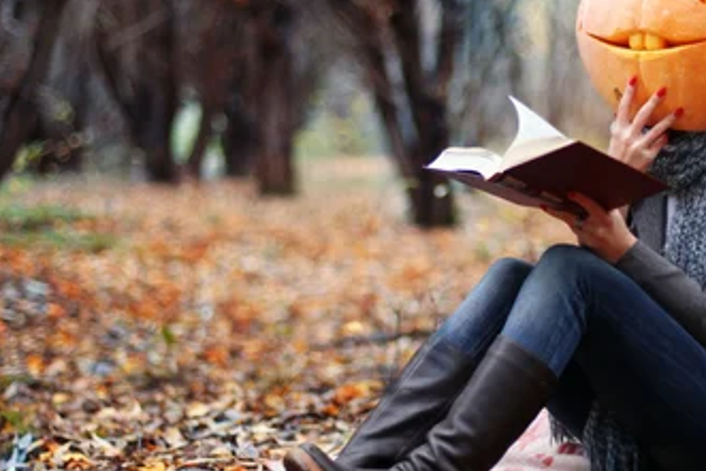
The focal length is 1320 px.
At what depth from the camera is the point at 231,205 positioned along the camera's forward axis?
15136mm

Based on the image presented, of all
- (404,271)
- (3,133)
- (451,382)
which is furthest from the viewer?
(404,271)

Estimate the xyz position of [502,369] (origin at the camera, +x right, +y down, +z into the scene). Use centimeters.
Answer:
(34, 30, 296)

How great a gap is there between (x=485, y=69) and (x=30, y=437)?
8590mm

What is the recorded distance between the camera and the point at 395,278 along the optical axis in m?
9.95

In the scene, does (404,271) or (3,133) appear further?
(404,271)

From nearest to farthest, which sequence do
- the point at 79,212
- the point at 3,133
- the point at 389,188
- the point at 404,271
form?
the point at 3,133 < the point at 404,271 < the point at 79,212 < the point at 389,188

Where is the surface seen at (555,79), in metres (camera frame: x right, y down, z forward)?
(2.27, -1.74, 14.67)

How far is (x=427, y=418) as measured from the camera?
312 cm

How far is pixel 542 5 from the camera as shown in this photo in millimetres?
15897

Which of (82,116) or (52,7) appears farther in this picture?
(82,116)

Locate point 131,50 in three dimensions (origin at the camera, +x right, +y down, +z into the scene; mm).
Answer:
(-2802, -2347, 16839)

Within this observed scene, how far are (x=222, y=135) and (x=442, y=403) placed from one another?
17.1m

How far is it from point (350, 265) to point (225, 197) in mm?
5703

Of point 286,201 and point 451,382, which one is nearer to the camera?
point 451,382

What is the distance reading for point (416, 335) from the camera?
716cm

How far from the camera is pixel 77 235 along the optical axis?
10.8 meters

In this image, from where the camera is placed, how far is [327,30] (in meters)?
14.7

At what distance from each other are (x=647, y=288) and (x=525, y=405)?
1.37 ft

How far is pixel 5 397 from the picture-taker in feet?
18.1

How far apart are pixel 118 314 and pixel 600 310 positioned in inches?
207

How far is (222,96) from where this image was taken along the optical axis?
17835 mm

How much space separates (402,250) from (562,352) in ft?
28.4
